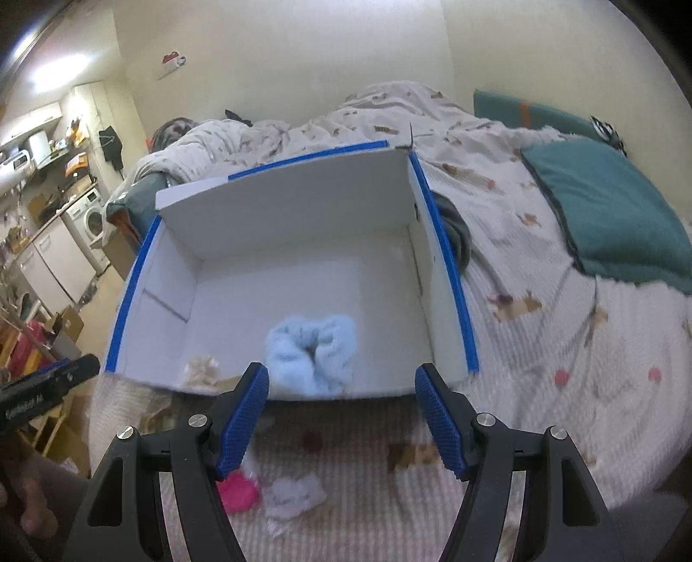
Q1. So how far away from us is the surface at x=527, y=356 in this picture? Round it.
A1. approximately 24cm

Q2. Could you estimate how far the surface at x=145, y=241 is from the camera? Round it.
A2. approximately 26cm

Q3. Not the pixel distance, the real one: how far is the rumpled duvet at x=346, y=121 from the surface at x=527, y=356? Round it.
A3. approximately 113cm

